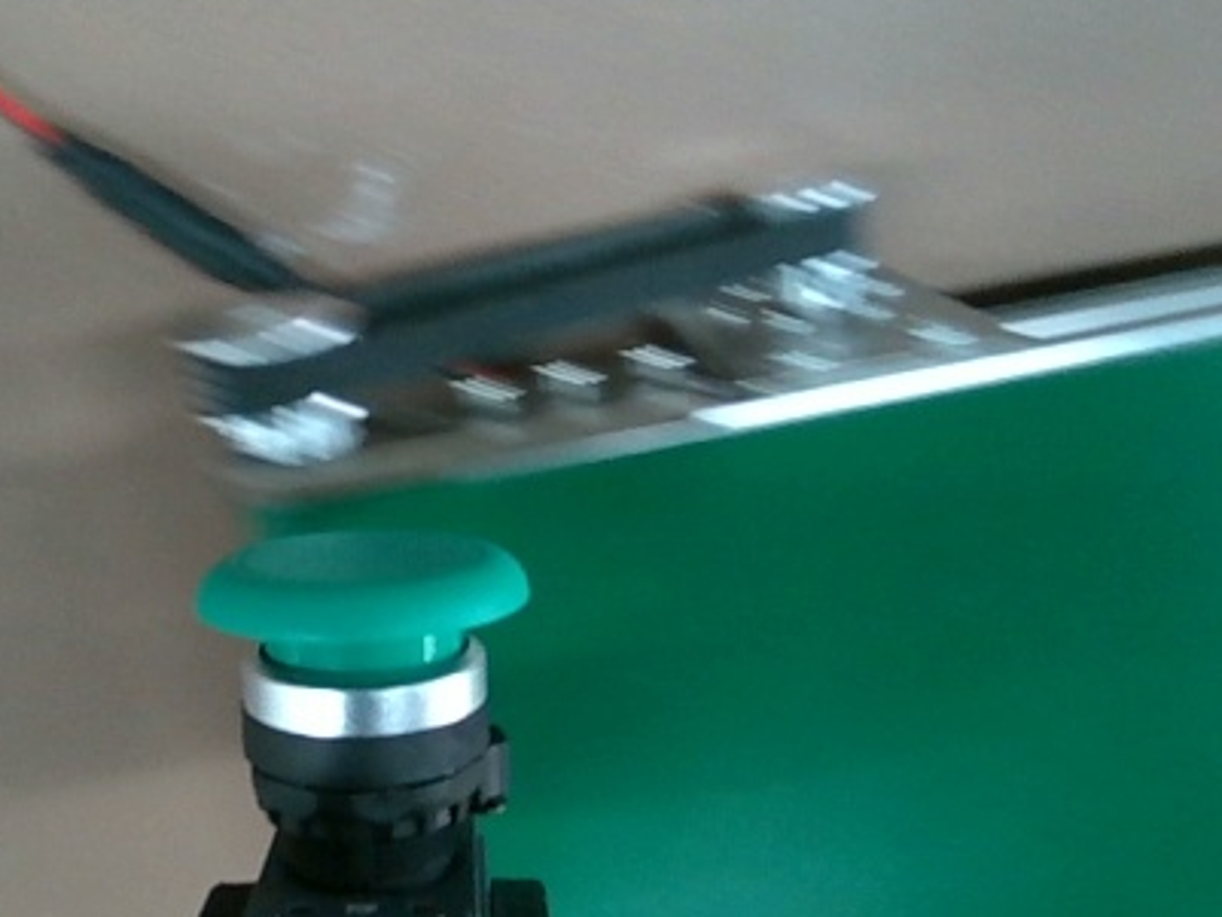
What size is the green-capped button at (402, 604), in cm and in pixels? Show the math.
Actual size ≈ 3.7 cm
Edges: (199, 604), (525, 604)
Apparent size = 525 - 199 = 326 px
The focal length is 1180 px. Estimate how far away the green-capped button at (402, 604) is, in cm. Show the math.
Depth = focal length × actual size / apparent size = 1180 × 3.7 / 326 = 13.4 cm
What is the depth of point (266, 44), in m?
0.228
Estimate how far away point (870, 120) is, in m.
0.244
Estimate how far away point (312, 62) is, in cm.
23.0
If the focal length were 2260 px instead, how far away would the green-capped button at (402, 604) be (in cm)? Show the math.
Depth = focal length × actual size / apparent size = 2260 × 3.7 / 326 = 25.7 cm
